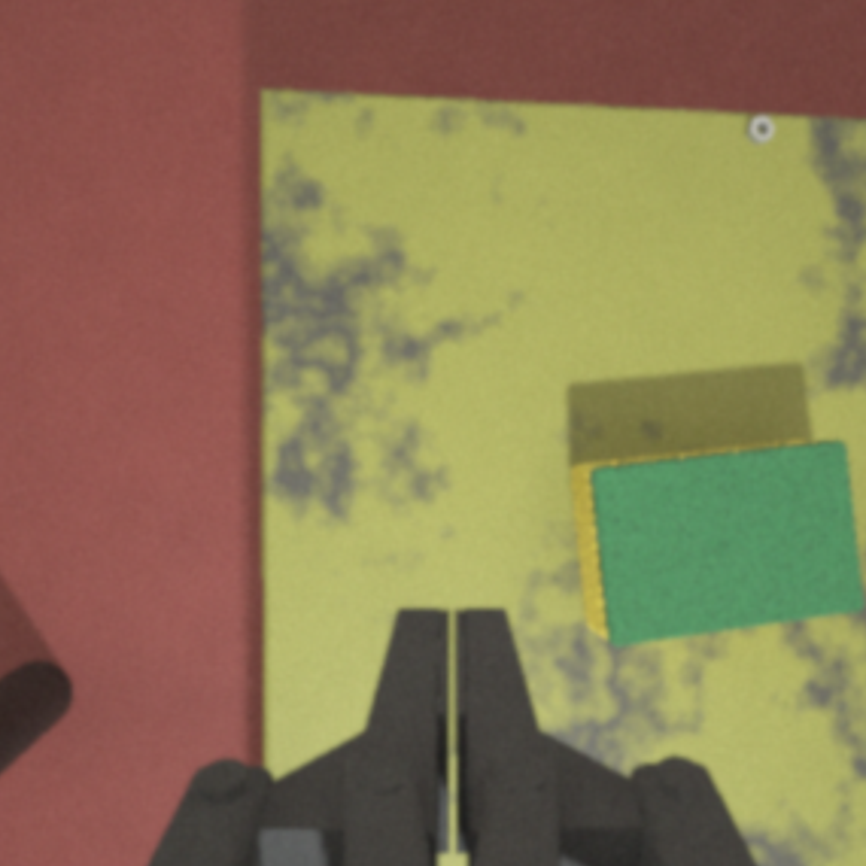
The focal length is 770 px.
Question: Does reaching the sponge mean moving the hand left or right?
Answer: right

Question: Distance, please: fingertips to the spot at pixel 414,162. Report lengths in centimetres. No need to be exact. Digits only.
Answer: 25

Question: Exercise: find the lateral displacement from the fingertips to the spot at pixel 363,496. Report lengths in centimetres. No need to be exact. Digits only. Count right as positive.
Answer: -4

